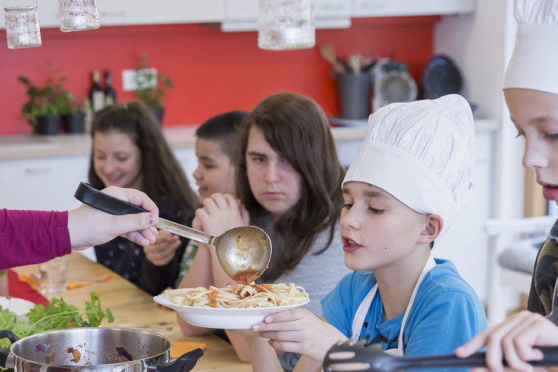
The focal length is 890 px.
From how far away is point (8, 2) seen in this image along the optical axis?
15.7ft

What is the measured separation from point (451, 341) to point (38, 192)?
10.9 ft

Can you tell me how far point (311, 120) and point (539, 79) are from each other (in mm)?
1330

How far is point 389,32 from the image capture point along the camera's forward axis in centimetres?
580

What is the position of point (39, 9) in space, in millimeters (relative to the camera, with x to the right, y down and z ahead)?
(-1255, -920, 4734)

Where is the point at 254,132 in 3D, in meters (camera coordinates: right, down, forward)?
(-0.07, -0.15, 2.56)

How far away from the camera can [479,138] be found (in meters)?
5.23

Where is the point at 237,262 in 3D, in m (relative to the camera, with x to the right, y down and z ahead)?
(-0.10, 0.18, 2.08)

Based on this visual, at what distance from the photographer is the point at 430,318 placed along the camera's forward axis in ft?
5.64

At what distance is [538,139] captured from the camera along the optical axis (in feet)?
3.97

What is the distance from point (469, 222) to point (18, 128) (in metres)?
2.70

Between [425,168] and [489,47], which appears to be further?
[489,47]

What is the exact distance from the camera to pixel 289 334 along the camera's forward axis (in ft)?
4.99

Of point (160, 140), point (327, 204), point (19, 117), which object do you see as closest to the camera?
point (327, 204)

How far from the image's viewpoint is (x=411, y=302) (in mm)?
1806

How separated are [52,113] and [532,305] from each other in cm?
400

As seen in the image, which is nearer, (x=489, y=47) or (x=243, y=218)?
(x=243, y=218)

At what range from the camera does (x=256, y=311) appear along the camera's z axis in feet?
4.94

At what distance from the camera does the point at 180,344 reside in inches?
89.6

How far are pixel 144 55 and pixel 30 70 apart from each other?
0.66 metres

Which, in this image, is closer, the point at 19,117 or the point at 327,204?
the point at 327,204

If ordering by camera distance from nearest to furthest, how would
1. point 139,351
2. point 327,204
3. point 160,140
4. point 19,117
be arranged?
point 139,351 → point 327,204 → point 160,140 → point 19,117

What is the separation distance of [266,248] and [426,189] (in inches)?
18.3
